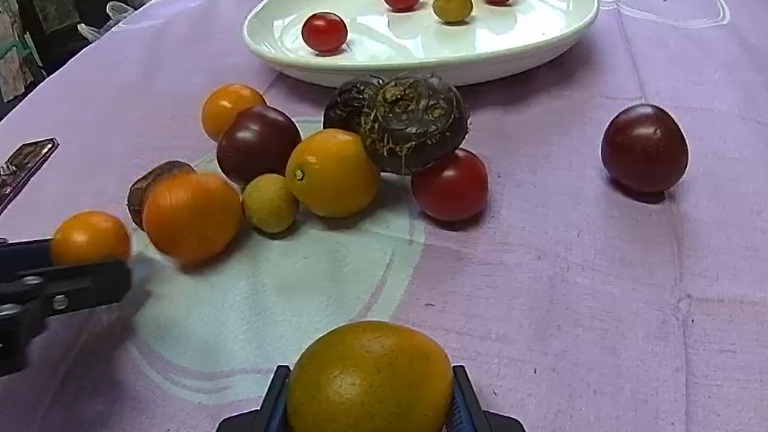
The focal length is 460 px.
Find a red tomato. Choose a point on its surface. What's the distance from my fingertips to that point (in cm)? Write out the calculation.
Where the fingertips would meet: pixel (375, 389), depth ≈ 12.9 cm
Red tomato: pixel (450, 190), depth ≈ 17.2 cm
Forward = object depth - fingertip depth = 17.2 - 12.9 = 4.3 cm
Right of the fingertips ≈ 2.9 cm
Down from the fingertips ≈ -6.4 cm
Total distance = sqrt(forward^2 + right^2 + down^2) = sqrt(4.3^2 + 2.9^2 + (-6.4)^2) = 8.2 cm
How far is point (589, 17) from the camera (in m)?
0.23
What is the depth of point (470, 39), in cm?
28.1
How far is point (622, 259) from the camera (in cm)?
15.8
